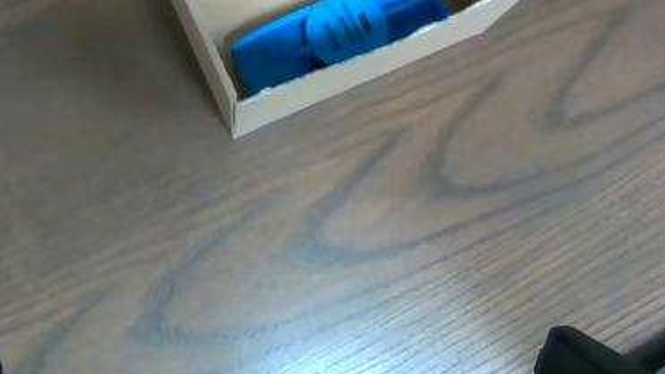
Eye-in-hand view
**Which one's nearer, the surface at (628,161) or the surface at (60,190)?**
the surface at (60,190)

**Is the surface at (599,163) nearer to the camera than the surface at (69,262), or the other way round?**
the surface at (69,262)

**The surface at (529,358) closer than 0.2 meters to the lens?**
no

